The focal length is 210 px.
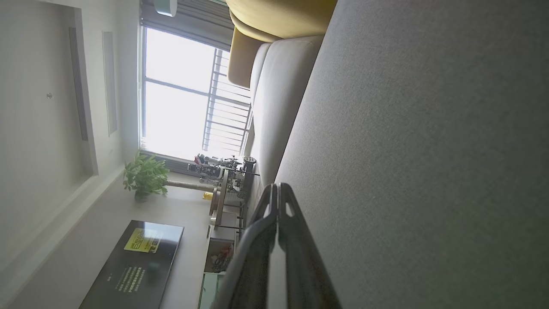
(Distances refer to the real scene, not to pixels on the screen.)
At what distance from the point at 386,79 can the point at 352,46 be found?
0.093 meters

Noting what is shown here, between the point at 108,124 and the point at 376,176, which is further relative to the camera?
the point at 108,124

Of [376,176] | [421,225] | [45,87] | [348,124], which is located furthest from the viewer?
[45,87]

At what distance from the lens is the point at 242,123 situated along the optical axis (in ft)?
12.811

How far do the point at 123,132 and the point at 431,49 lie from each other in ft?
13.830

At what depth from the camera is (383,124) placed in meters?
0.184

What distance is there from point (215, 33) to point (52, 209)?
3.112 m

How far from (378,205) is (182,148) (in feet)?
14.057

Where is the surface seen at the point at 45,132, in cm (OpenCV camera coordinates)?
(-245.9, -24.1, 219.5)

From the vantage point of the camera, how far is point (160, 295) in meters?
2.278

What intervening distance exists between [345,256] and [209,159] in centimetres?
311.8

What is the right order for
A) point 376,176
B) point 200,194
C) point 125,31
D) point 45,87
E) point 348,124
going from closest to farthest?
point 376,176, point 348,124, point 45,87, point 125,31, point 200,194

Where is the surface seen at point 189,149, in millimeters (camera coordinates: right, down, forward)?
(-1614, -94, 4081)

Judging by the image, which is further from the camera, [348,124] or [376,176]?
[348,124]

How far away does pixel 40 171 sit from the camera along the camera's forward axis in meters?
2.244

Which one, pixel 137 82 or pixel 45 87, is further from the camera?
pixel 137 82

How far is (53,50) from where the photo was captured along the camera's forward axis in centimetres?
206.0

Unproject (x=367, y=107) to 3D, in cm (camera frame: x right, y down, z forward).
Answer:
(9.1, -4.6, 20.7)

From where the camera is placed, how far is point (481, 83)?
0.119 meters

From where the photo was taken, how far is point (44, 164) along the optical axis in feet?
7.470

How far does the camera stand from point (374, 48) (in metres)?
0.215

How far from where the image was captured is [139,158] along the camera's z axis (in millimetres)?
3688

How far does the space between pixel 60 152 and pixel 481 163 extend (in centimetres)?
355.2
